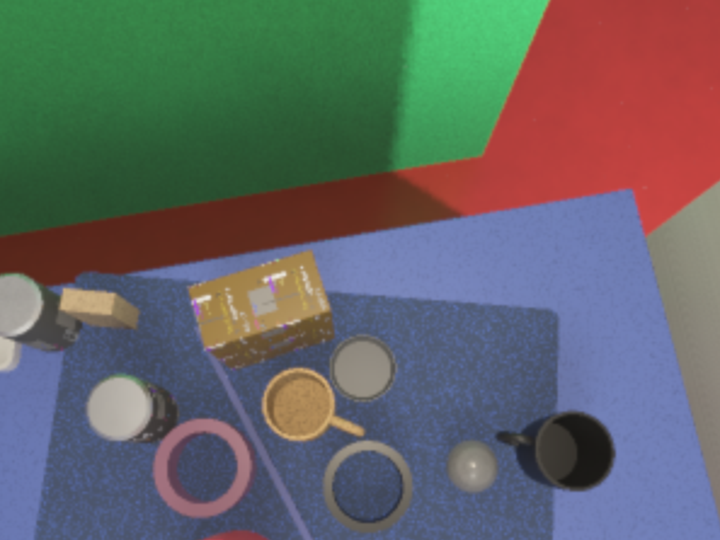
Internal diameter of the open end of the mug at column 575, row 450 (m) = 0.073
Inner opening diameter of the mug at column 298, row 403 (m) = 0.068
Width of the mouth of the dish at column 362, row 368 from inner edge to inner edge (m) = 0.074
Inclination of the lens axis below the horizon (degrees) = 75
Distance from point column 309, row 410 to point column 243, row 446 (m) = 0.090
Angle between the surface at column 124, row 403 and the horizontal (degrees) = 0
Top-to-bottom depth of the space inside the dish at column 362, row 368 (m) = 0.010
